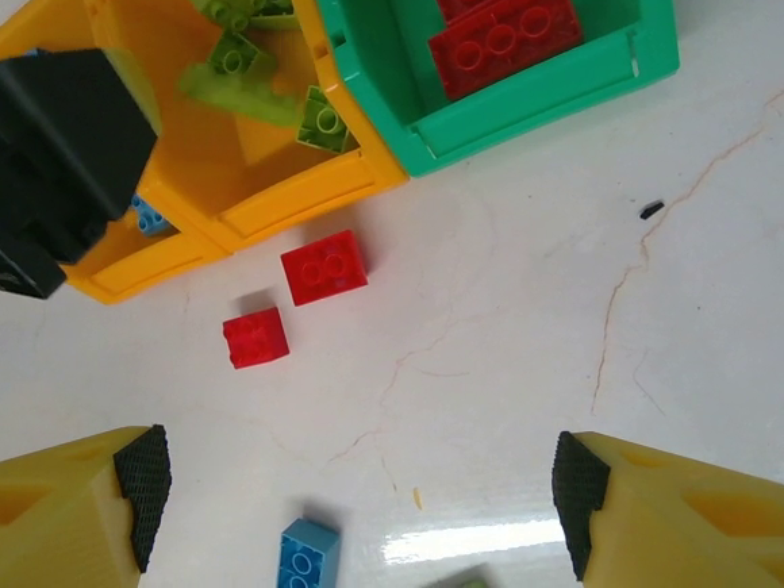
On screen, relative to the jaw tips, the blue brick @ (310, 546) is lower.
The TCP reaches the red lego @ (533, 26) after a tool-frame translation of 8 centimetres right, 6 centimetres up and 19 centimetres forward.
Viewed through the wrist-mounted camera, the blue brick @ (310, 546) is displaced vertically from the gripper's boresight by 22 centimetres down.
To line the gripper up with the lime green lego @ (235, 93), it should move 7 centimetres left and 2 centimetres up.
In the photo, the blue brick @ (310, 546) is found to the left of the gripper.
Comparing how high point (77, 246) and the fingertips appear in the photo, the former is higher.
